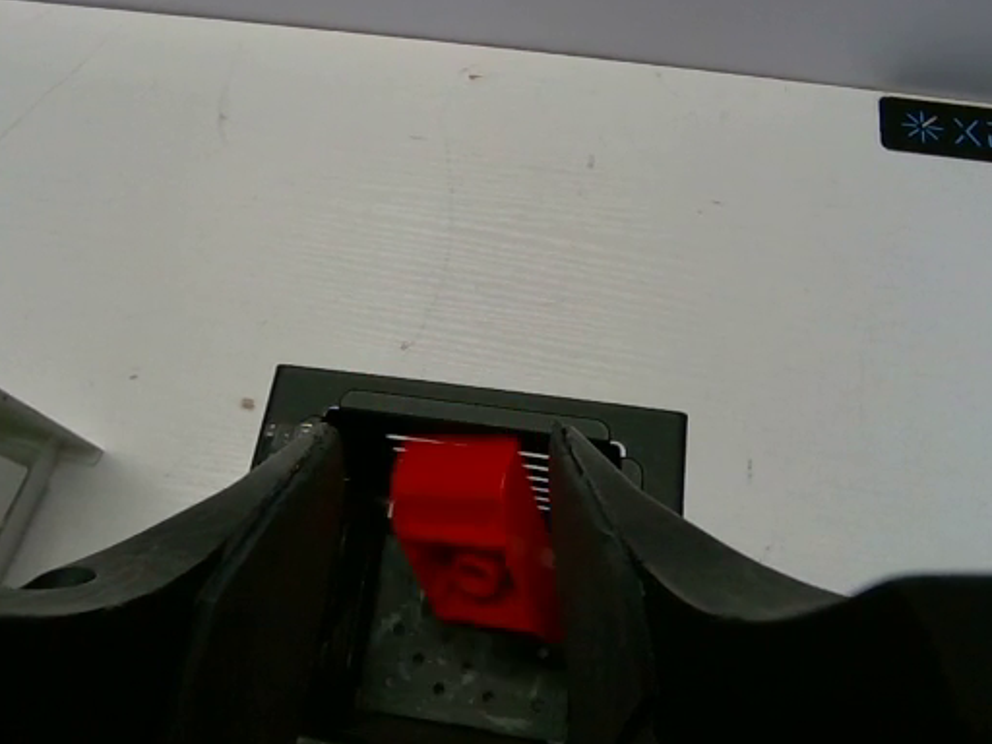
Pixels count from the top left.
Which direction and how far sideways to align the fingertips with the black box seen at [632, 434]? Right: 4 centimetres.
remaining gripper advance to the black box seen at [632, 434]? 2 centimetres.
